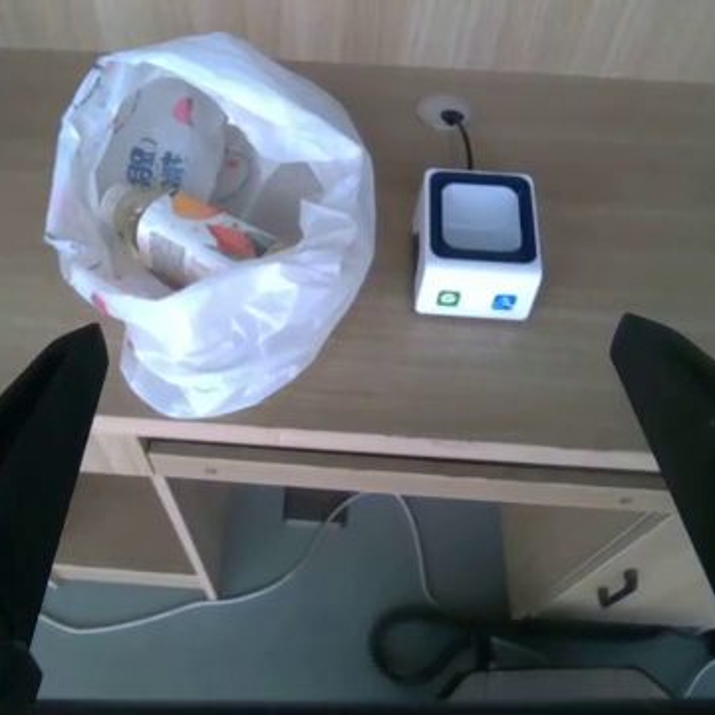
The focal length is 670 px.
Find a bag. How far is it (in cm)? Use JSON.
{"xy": [191, 118], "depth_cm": 60.5}
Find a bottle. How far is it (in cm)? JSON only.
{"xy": [187, 239], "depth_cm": 52.1}
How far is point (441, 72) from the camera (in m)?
0.746
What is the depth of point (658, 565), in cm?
76.0
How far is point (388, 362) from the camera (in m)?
0.532
